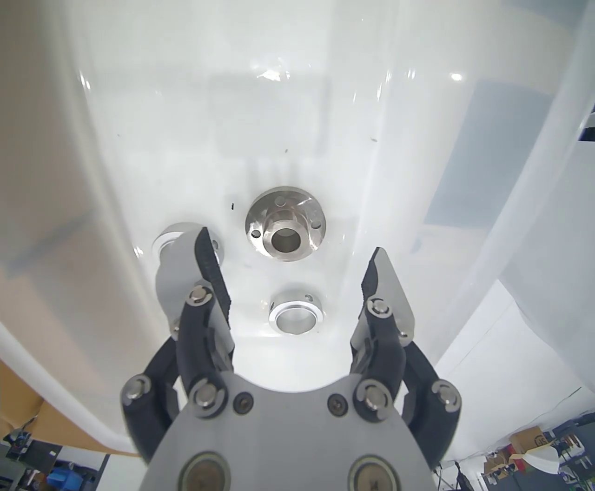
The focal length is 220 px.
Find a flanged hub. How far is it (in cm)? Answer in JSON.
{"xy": [285, 229], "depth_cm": 14.4}
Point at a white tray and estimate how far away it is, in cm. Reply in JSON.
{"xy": [140, 116], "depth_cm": 12.4}
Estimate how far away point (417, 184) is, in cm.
15.0
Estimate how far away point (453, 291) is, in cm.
20.8
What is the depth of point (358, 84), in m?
0.120
